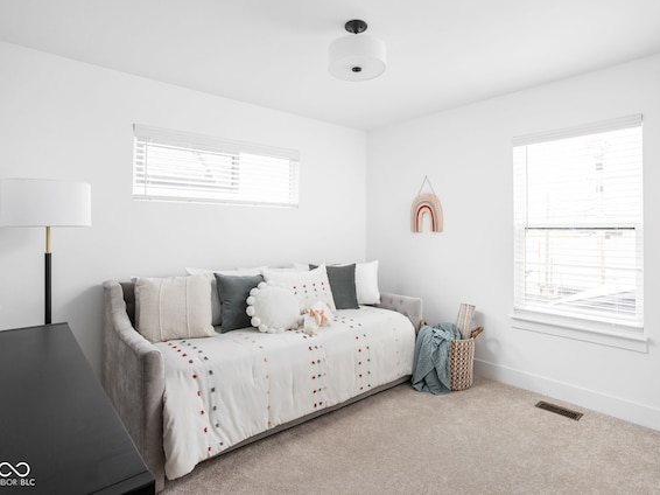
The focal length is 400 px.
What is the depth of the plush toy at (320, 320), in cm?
302.1
